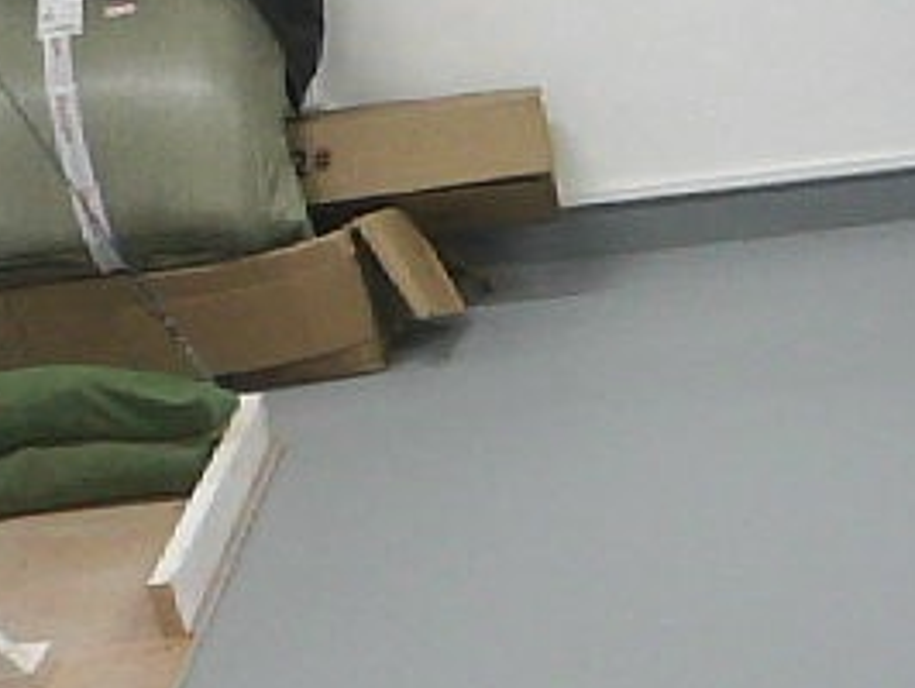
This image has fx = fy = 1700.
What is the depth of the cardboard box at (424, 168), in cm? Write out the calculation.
Actual size ≈ 23.0 cm
Opposite edges: (417, 102), (431, 232)
Size in pixels = √((431 - 417)² + (232 - 102)²) = 131 px
Depth = focal length · actual size / size in pixels = 1700 · 23.0 / 131 = 298.5 cm
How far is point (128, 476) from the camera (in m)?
2.509
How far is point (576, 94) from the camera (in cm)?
330.9
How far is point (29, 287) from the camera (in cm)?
287.2
